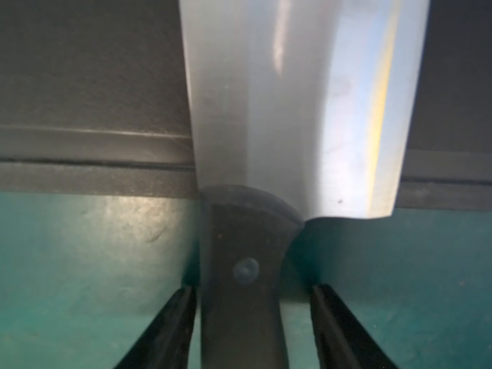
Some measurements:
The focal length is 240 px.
Operator: How far should the end effector advance along its axis to be level with the cutting board seen at (38,63)?
Robot: 1.1 centimetres
Operator: Tell me whether the hand should shift up or down, as the wrist camera sees it, to point at the cutting board seen at (38,63).
Robot: up
Operator: Which side of the fingers is the cutting board seen at (38,63) on, and how far over?
Robot: 6.4 centimetres left
